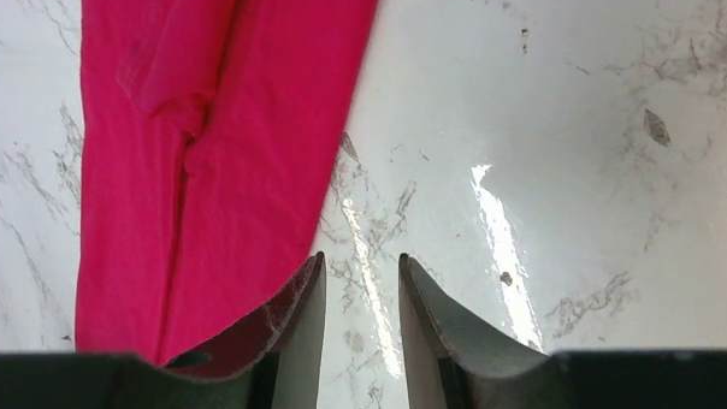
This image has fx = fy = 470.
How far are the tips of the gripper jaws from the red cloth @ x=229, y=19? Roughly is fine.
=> 0.16m away.
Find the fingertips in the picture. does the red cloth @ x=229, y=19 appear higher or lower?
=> The red cloth @ x=229, y=19 is higher in the picture.
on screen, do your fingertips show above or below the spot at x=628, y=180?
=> In the photo, the fingertips are below the spot at x=628, y=180.
